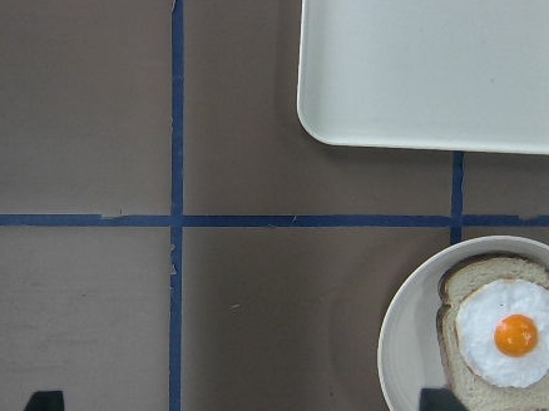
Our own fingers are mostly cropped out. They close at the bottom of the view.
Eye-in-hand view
Is the tray at pixel 445,40 still farther away than 200 mm along the line the tool tip is pointing?
(A) Yes
(B) No
Answer: A
How far should you strafe to line up with the tray at pixel 445,40?
(A) left by 198 mm
(B) right by 198 mm
Answer: B
How much higher or lower than the tool line is the tray at pixel 445,40, as seen by the wrist camera?
(A) up by 150 mm
(B) down by 150 mm
Answer: A
